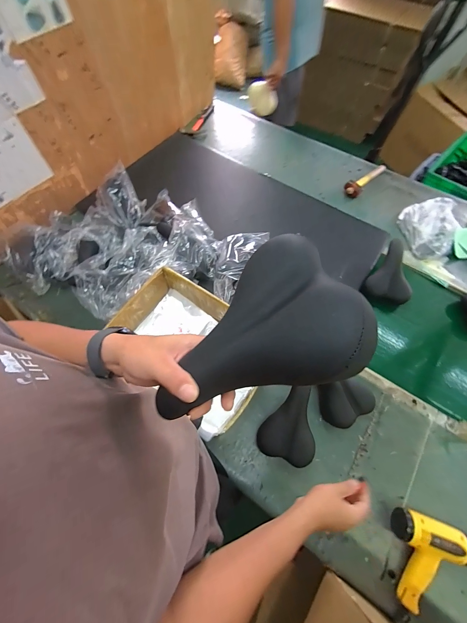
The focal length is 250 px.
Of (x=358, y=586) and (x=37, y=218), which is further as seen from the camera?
(x=37, y=218)

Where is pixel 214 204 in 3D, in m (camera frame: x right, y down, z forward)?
(-0.098, -0.545, 1.298)

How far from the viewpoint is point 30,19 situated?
72.3 centimetres

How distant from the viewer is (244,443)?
74.0 cm

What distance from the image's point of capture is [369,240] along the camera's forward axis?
1092 mm

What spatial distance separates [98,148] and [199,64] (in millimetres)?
674

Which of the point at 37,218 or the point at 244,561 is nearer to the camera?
the point at 244,561

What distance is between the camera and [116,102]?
1030mm

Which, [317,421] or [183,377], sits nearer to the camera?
[183,377]

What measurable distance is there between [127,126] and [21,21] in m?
0.424

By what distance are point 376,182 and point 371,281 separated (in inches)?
23.24

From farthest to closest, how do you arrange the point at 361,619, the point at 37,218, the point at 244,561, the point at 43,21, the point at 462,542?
the point at 37,218, the point at 43,21, the point at 462,542, the point at 361,619, the point at 244,561

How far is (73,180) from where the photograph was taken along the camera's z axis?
1.040 m

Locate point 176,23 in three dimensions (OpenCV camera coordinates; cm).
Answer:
(-22.9, -114.4, 103.2)

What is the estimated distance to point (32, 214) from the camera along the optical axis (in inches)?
38.90

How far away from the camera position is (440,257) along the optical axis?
40.39 inches

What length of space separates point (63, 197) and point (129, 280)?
1.692 ft

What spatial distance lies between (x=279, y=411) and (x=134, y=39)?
1403 millimetres

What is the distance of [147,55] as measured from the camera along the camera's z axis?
40.49 inches

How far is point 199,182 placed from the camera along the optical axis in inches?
50.11

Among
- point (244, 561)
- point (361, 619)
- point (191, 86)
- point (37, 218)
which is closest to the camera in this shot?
point (244, 561)

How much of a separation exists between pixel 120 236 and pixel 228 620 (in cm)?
105.9

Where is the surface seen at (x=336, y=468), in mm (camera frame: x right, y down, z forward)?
(299, 457, 719)
